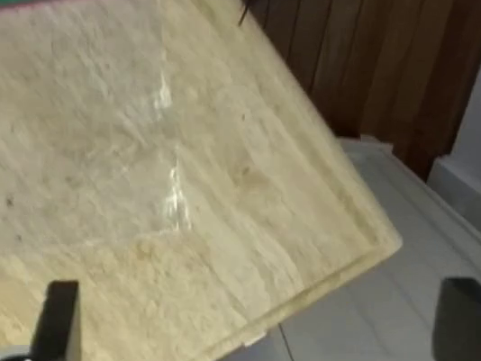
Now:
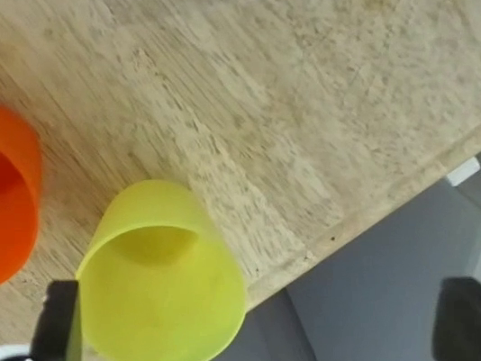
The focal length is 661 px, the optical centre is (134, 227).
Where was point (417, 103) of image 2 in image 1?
[182, 320]
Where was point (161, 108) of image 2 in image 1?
out of view
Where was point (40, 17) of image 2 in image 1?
out of view
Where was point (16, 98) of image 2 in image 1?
out of view
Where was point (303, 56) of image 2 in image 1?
[95, 286]
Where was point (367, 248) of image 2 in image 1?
hidden
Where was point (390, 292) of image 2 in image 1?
out of view
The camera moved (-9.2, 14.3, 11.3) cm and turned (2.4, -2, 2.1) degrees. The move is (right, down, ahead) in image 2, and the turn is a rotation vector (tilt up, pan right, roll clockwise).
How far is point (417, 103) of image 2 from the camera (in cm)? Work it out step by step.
Same point in image 1: (182, 320)
Lens distortion: small
With the camera's turn undone = (182, 320) rotated by (-2.4, 2, -2.1) degrees = (210, 346)
Disparity in y = 346 - 103 = 243 px
Pixels from centre = 346 - 227 = 119 px
Depth = (focal length × move down - pixels from centre × move ahead) / disparity = (661 × 14.3 - 119 × 11.3) / 243 = (9452.3 - 1344.7) / 243 = 8107.6 / 243 = 33.4 cm
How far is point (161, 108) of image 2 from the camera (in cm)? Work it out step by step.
Same point in image 1: out of view, so can't triangulate
Estimated depth ≈ 33.7 cm
